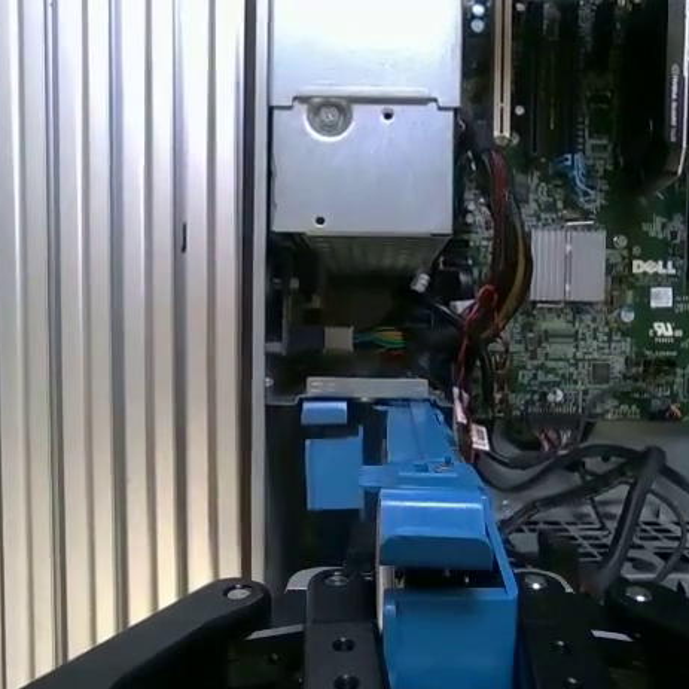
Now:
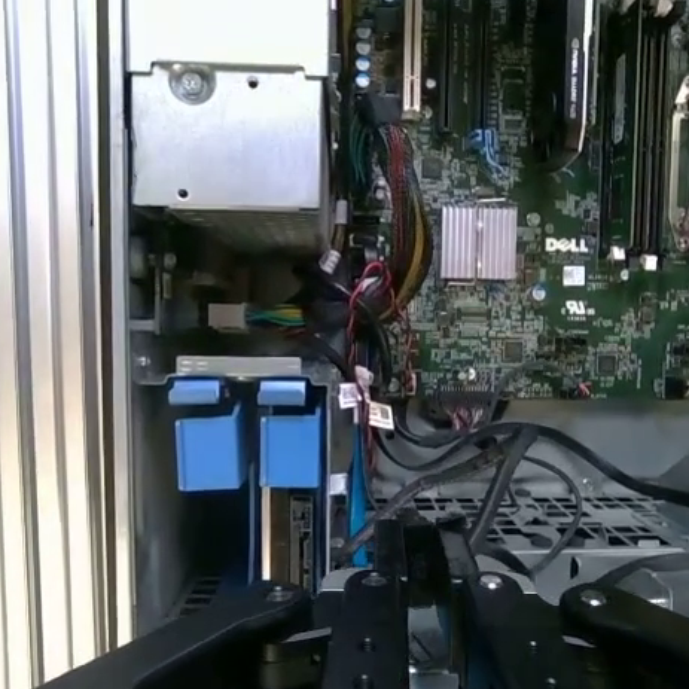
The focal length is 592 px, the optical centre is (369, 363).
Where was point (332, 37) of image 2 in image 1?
[461, 69]
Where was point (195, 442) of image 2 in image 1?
[323, 462]
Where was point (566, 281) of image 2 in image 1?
[653, 303]
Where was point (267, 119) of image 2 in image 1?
[401, 149]
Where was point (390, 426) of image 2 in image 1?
[486, 447]
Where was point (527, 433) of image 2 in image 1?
[615, 455]
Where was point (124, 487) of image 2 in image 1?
[259, 505]
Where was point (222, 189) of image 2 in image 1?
[357, 216]
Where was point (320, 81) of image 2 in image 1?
[452, 111]
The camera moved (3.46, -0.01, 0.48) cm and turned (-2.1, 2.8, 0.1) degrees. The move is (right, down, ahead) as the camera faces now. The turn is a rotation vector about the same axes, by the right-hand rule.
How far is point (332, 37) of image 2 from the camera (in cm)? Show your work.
Same point in image 1: (461, 69)
Lens distortion: small
With the camera's turn undone = (461, 69) rotated by (2.1, -2.8, -0.1) degrees = (433, 43)
Parallax in x = 433 − 332 = 101 px
Pixels from centre = 433 − 369 = 64 px
Depth = (focal length × move right − pixels from centre × move ahead) / parallax = (592 × 3.46 − 64 × 0.48) / 101 = (2048.32 − 30.72) / 101 = 2017.6 / 101 = 20.0 cm
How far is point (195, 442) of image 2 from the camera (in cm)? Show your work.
Same point in image 1: (323, 462)
Lens distortion: small
With the camera's turn undone = (323, 462) rotated by (2.1, -2.8, -0.1) degrees = (294, 440)
Parallax in x = 294 − 195 = 99 px
Pixels from centre = 294 − 369 = -75 px
Depth = (focal length × move right − pixels from centre × move ahead) / parallax = (592 × 3.46 − (-75) × 0.48) / 99 = (2048.32 − (-36)) / 99 = 2084.32 / 99 = 21.1 cm
